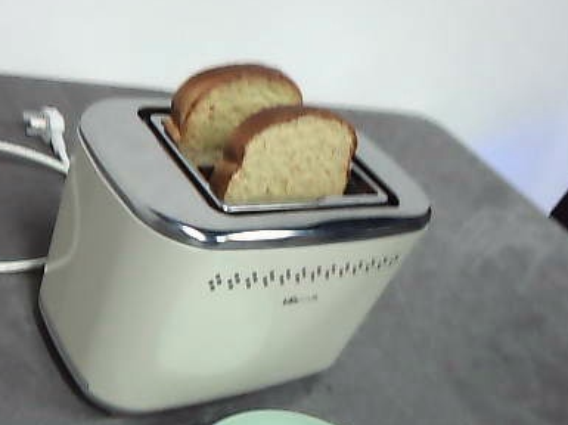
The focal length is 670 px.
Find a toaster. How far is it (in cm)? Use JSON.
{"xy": [180, 298], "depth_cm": 39.9}
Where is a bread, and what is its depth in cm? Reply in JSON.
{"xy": [288, 154], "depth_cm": 42.6}
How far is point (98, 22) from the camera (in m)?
0.843
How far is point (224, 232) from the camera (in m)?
0.378
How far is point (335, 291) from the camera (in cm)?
46.9
